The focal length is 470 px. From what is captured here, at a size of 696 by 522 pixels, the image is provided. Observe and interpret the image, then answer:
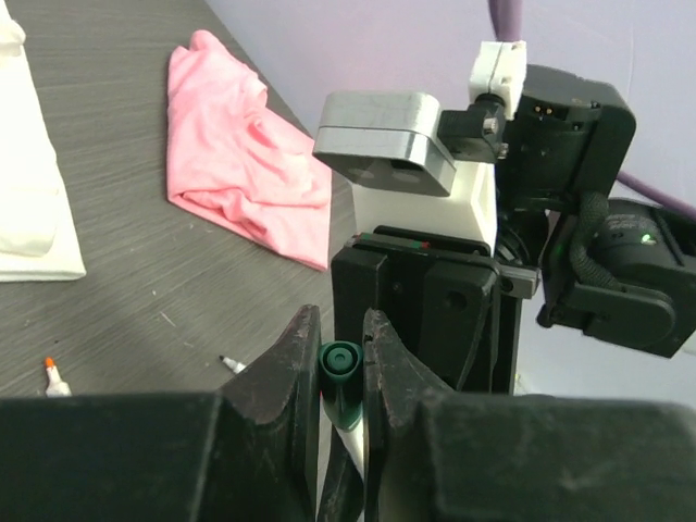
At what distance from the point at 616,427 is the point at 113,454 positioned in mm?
35

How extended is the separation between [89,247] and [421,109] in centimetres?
31.6

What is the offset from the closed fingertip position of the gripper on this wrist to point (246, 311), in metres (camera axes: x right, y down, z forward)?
(-0.092, 0.028, 0.288)

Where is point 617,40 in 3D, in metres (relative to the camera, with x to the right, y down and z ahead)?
(0.298, -0.244, 0.517)

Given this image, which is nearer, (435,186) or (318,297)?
(435,186)

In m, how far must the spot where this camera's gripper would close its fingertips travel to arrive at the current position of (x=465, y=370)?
0.05

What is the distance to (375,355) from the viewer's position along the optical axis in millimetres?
104

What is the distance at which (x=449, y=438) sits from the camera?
3.5 centimetres

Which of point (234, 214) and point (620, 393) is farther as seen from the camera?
point (620, 393)

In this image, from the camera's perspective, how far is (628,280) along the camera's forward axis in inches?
8.94

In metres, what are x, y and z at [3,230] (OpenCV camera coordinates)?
(-0.222, -0.020, 0.300)

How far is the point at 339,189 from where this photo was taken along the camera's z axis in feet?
2.18

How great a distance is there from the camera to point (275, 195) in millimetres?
530

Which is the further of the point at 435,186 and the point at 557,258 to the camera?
the point at 557,258

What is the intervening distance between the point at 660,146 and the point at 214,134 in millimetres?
497

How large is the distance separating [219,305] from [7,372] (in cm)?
16.7

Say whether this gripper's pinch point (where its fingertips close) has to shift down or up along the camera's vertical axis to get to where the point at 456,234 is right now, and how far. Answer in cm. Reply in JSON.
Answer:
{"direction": "up", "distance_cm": 2.9}

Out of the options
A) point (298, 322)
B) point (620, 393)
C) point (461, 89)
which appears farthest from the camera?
point (620, 393)

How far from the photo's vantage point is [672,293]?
8.89 inches

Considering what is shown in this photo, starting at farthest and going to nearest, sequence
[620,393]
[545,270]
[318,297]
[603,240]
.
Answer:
1. [620,393]
2. [318,297]
3. [545,270]
4. [603,240]

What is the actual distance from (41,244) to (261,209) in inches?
8.89

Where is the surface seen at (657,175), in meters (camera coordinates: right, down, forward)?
(0.361, -0.100, 0.545)

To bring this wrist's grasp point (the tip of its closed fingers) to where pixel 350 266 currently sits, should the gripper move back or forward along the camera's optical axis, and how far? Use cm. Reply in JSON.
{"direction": "forward", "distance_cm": 3.2}

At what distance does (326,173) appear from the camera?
64.0cm

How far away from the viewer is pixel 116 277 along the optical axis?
36.6cm

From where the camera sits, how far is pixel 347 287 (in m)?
0.18

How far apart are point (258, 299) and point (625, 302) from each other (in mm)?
319
